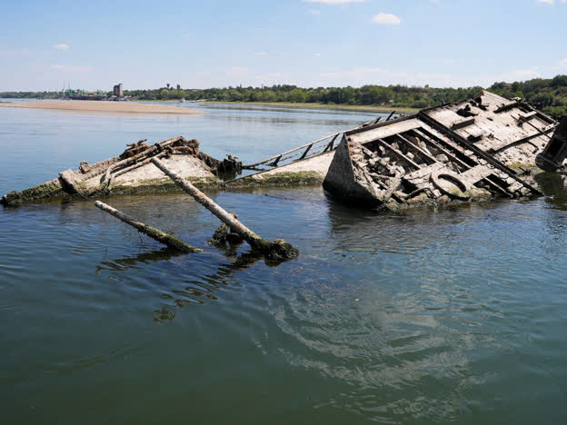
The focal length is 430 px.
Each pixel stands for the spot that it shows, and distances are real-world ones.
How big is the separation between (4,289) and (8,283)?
22 centimetres

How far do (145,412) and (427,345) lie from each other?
11.5ft

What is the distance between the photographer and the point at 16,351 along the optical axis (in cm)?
511

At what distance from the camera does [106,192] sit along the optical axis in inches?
550

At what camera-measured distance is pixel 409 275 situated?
7.90 meters

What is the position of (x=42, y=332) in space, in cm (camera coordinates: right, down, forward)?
(-309, 154, 553)

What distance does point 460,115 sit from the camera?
61.3 feet

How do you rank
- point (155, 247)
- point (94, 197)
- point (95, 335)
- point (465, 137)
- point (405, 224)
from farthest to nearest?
point (465, 137)
point (94, 197)
point (405, 224)
point (155, 247)
point (95, 335)

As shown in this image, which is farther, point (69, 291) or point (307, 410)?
point (69, 291)

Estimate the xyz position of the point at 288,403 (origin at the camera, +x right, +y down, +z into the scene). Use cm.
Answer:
(5, 198, 451)

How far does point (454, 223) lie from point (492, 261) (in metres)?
2.87

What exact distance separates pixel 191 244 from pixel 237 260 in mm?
1430

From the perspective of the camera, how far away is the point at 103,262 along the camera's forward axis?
8.03 metres

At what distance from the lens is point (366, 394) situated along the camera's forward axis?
4.69m

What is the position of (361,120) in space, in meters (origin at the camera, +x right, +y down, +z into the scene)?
(11.57, -13.78, 64.90)

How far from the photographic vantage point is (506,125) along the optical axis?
64.7 ft

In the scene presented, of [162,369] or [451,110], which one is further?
[451,110]

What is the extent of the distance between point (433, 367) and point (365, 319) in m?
1.26

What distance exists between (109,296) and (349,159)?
885 centimetres

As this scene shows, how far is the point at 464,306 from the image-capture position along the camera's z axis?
674 centimetres

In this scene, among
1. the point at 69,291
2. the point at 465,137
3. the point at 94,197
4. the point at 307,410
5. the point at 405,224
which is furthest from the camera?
the point at 465,137

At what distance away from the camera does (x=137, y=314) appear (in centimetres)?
611

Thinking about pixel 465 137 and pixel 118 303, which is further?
pixel 465 137
